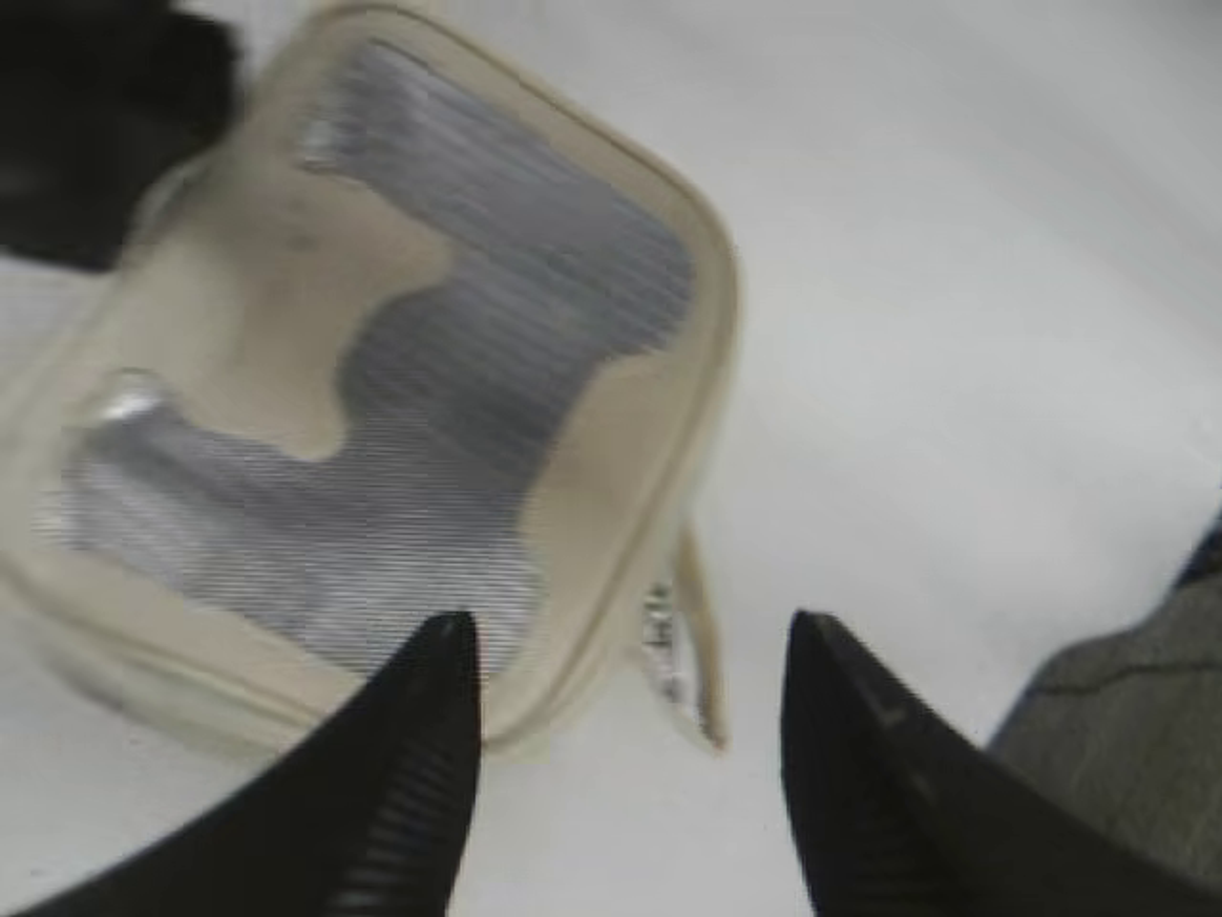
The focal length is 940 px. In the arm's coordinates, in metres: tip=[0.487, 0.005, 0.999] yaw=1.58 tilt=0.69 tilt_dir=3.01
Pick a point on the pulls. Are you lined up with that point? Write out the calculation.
Pulls: at (661, 631)
Where the gripper would land, going straight down: (575, 717)
Error right in the image ~ 0.044 m
Error up in the image ~ 0.035 m
Image right, in the arm's axes = (cos(yaw), sin(yaw)) = (cos(1.58), sin(1.58)) = (-0.009, 1.000)
Image up, in the arm's axes = (-sin(yaw), cos(yaw)) = (-1.000, -0.009)
Move = error right * image right + error up * image up = 0.044 * (-0.009, 1.000) + 0.035 * (-1.000, -0.009) = (-0.035, 0.044) m
New position = tip + move = (0.487, 0.005) + (-0.035, 0.044) = (0.452, 0.049) m
Distance to move = sqrt((-0.035)**2 + 0.044**2) = 0.056 m
Lined up (within 0.02 m)? 0.056 >= 0.02, so no
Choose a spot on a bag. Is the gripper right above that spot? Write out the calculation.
Bag: at (382, 423)
Where the gripper would land, going straight down: (575, 717)
Error right in the image ~ -0.047 m
Error up in the image ~ 0.067 m
Image right, in the arm's axes = (cos(yaw), sin(yaw)) = (cos(1.58), sin(1.58)) = (-0.009, 1.000)
Image up, in the arm's axes = (-sin(yaw), cos(yaw)) = (-1.000, -0.009)
Move = error right * image right + error up * image up = -0.047 * (-0.009, 1.000) + 0.067 * (-1.000, -0.009) = (-0.067, -0.048) m
New position = tip + move = (0.487, 0.005) + (-0.067, -0.048) = (0.420, -0.043) m
Distance to move = sqrt((-0.067)**2 + (-0.048)**2) = 0.082 m
Lined up (within 0.02 m)? 0.082 >= 0.02, so no
